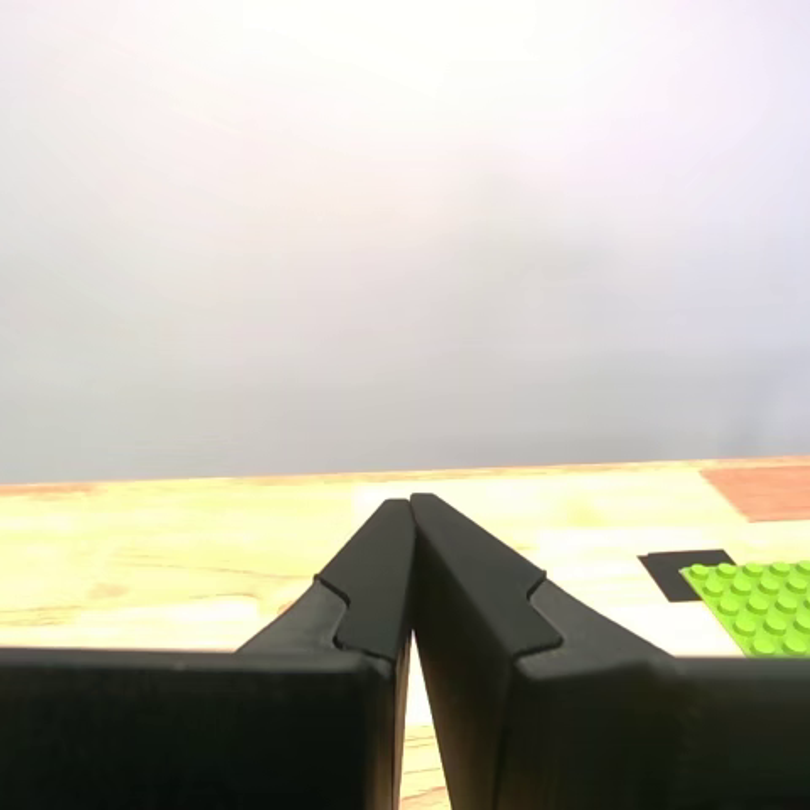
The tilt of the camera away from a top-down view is 68 degrees.
